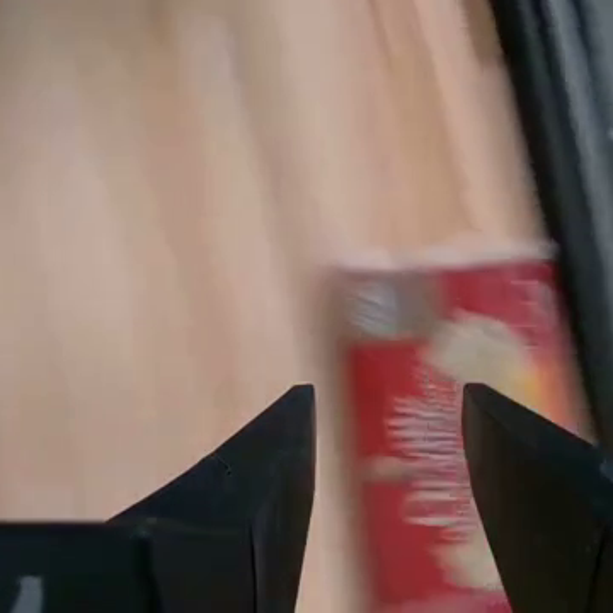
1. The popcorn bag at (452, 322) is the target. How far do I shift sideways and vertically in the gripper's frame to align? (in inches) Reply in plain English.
Aligning the claw with the popcorn bag at (452, 322) in the tool frame takes 1.3in right and 1.2in down.
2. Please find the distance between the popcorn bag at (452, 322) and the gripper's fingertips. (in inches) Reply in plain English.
From the end effector fingertips to the popcorn bag at (452, 322) it is 5.0in.
